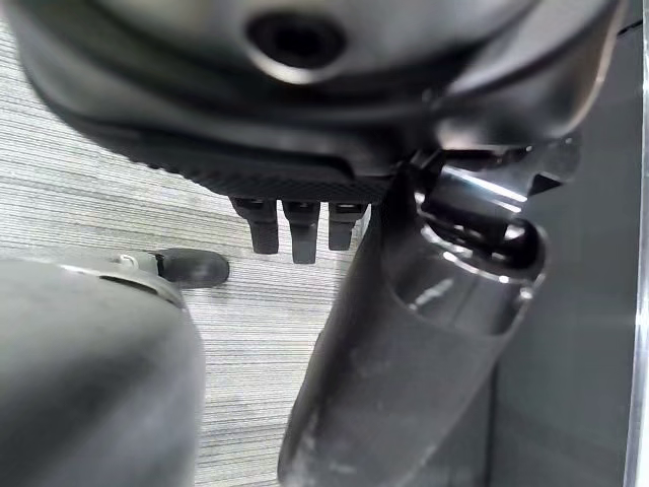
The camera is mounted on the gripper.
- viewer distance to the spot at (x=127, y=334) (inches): 6
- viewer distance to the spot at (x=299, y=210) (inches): 4
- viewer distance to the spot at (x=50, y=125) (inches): 19
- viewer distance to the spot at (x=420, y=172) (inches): 3
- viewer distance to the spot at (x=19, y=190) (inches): 18
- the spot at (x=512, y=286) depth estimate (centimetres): 6
